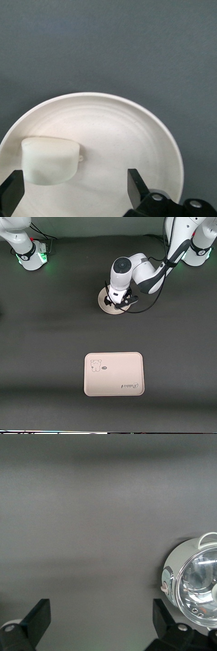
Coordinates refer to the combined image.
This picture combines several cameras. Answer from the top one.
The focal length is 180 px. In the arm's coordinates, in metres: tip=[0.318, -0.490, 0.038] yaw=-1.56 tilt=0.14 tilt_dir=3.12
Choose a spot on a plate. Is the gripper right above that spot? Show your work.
Plate: pixel (123, 134)
Spot straight below the gripper: (78, 162)
Gap right in the image ≈ 0.050 m
Gap up in the image ≈ 0.028 m
Image right, in the arm's axes = (cos(yaw), sin(yaw)) = (cos(-1.56), sin(-1.56)) = (0.011, -1.000)
Image up, in the arm's axes = (-sin(yaw), cos(yaw)) = (1.000, 0.011)
Move = gap right × image right + gap up × image up = 0.050 × (0.011, -1.000) + 0.028 × (1.000, 0.011) = (0.029, -0.050) m
New position = tip + move = (0.318, -0.490) + (0.029, -0.050) = (0.347, -0.540) m
Distance to move = √(0.029² + (-0.050)²) = 0.058 m
Lined up (within 0.02 m)? 0.058 ≥ 0.02, so no
